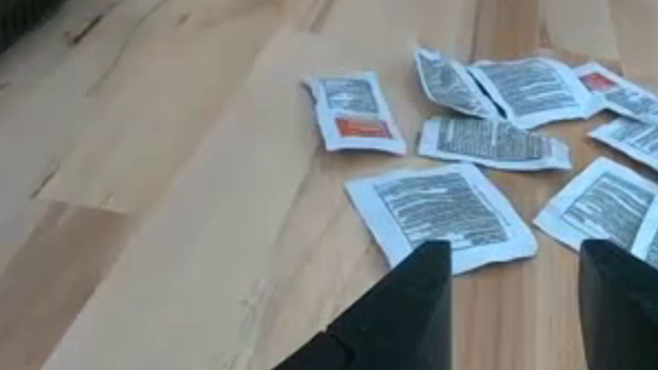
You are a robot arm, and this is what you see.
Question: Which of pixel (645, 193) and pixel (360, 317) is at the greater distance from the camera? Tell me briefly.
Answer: Pixel (645, 193) is the farther one.

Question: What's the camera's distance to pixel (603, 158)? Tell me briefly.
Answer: The depth is 11.1 inches.

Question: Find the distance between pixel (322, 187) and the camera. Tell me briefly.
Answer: Roughly 10.5 inches.

